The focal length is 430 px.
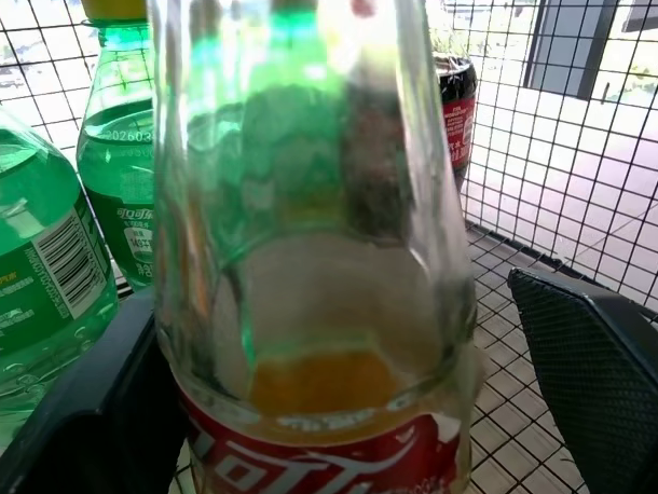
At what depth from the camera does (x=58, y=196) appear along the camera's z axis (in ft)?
0.423

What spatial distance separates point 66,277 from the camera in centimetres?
13.0

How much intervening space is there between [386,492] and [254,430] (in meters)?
0.022

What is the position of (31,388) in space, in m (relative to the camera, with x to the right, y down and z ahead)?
(-0.097, 0.046, 0.136)

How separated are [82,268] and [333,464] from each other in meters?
0.113

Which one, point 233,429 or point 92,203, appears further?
point 92,203

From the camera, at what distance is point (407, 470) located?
65 mm

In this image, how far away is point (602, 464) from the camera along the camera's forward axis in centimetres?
6.7

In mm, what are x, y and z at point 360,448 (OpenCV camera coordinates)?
(5, 29, 61)

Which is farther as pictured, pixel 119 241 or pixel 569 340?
pixel 119 241

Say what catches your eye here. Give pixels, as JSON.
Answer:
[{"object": "glass bottle", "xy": [306, 317]}]

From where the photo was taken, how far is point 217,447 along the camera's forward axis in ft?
0.209

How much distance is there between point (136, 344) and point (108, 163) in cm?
9.8

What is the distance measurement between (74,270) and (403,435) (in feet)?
0.383

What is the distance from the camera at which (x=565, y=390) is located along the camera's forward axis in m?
0.077

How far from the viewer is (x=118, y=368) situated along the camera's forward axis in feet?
0.195

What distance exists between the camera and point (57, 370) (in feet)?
0.452
